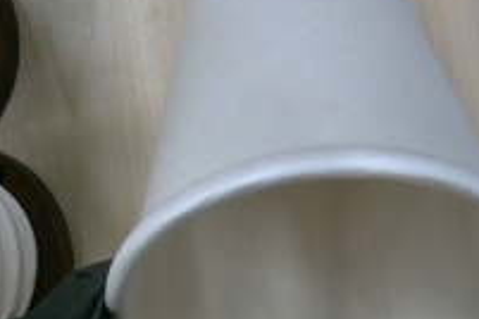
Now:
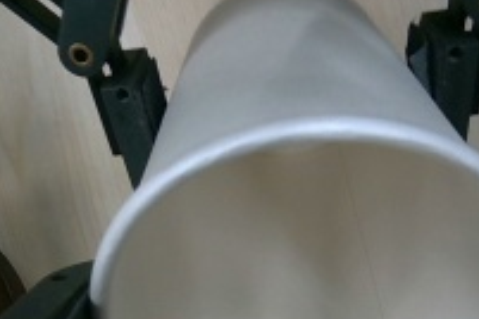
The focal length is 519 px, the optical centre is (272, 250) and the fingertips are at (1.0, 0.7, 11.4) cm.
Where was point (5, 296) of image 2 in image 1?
[50, 230]
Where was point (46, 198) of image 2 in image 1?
[97, 140]
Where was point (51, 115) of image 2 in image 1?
[110, 58]
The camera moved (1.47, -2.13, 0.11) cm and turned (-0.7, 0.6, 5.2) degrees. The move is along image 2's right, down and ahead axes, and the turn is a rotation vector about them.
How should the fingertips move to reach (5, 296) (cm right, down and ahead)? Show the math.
In image 1: (50, 230)
Lens distortion: small
With the camera's turn undone = (50, 230) rotated by (0.7, -0.6, -5.2) degrees = (42, 244)
Shift in y = 244 - 296 = -52 px
Pixels from centre = 244 - 250 = -6 px
Depth = (focal length * move down - pixels from centre * move ahead) / shift = (519 * (-2.13) - (-6) * 0.11) / (-52) = (-1105.47 - (-0.66)) / (-52) = -1104.81 / (-52) = 21.2 cm
Right of the camera = (x - centre x) * depth / focal length = (5 - 272) * 21.2 / 519 = -10.9 cm
Down from the camera = (y - centre y) * depth / focal length = (296 - 250) * 21.2 / 519 = 1.9 cm
From the fingertips = (right, down, depth) - fingertips = (-10.9, 1.9, 21.2) - (1.0, 0.7, 11.4) = (-11.9, 1.2, 9.8) cm
Between the fingers? no
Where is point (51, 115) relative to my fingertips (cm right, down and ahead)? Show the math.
In image 1: (110, 58)
Lens distortion: small
With the camera's turn undone = (110, 58) rotated by (0.7, -0.6, -5.2) degrees = (86, 66)
Shift in y = 66 - 115 = -49 px
Pixels from centre = 66 - 250 = -184 px
Depth = (focal length * move down - pixels from centre * move ahead) / shift = (519 * (-2.13) - (-184) * 0.11) / (-49) = (-1105.47 - (-20.24)) / (-49) = -1085.23 / (-49) = 22.1 cm
Right of the camera = (x - centre x) * depth / focal length = (51 - 272) * 22.1 / 519 = -9.4 cm
Down from the camera = (y - centre y) * depth / focal length = (115 - 250) * 22.1 / 519 = -5.7 cm
From the fingertips = (right, down, depth) - fingertips = (-9.4, -5.7, 22.1) - (1.0, 0.7, 11.4) = (-10.4, -6.4, 10.7) cm
Between the fingers? no
